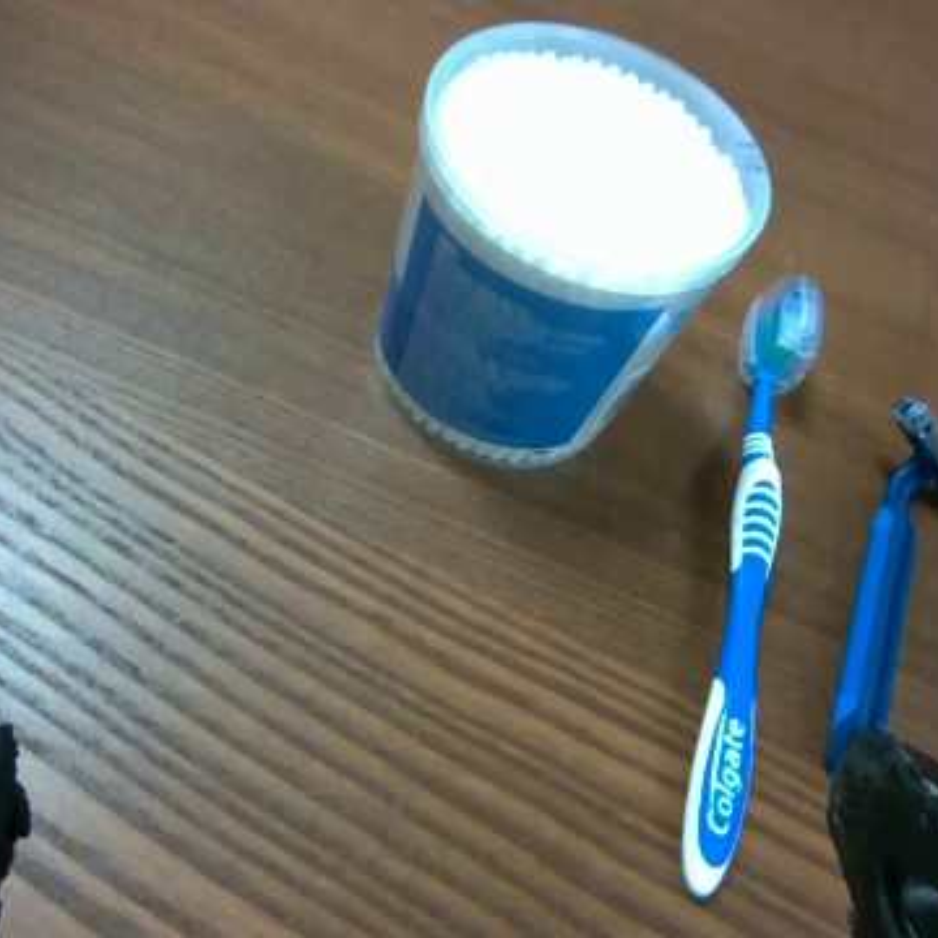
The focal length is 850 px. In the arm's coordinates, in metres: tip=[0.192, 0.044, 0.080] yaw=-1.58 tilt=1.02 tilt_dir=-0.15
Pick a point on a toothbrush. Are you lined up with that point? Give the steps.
Toothbrush: pixel (785, 313)
Where the gripper would land if it went straight down: (324, 867)
Offset right in the image ≈ 0.131 m
Offset up in the image ≈ 0.159 m
Image right, in the arm's axes = (cos(yaw), sin(yaw)) = (cos(-1.58), sin(-1.58)) = (-0.009, -1.000)
Image up, in the arm's axes = (-sin(yaw), cos(yaw)) = (1.000, -0.009)
Move = offset right × image right + offset up × image up = 0.131 × (-0.009, -1.000) + 0.159 × (1.000, -0.009) = (0.158, -0.132) m
Goal = tip + move = (0.192, 0.044) + (0.158, -0.132) = (0.350, -0.088) m
Distance to move = √(0.158² + (-0.132)²) = 0.206 m
Lined up (within 0.02 m)? 0.206 ≥ 0.02, so no
